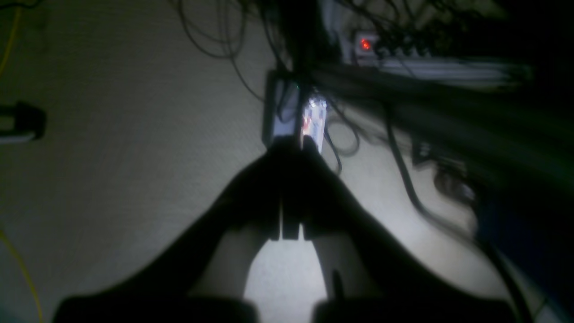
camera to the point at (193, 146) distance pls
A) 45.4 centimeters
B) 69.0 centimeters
B
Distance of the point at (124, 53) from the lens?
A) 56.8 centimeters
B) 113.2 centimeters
A
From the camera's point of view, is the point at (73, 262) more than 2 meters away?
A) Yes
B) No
B
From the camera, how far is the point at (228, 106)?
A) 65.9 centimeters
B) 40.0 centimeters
A
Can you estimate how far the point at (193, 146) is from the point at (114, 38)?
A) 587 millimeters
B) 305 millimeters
B
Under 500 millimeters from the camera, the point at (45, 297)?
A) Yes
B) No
B
